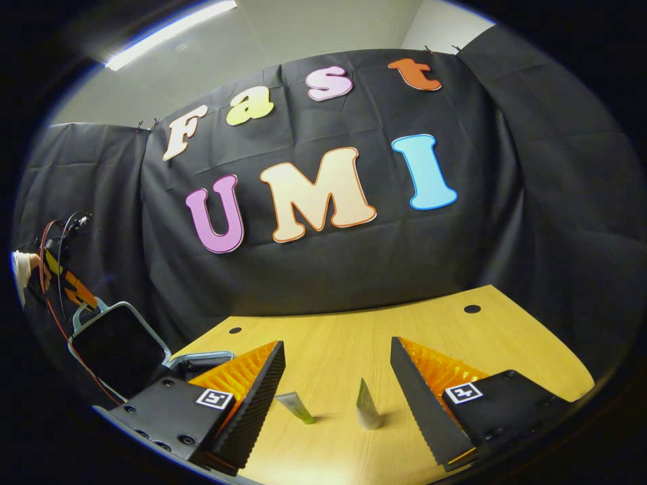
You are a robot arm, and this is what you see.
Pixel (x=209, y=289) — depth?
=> about 83.8 centimetres
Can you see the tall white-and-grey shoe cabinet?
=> no
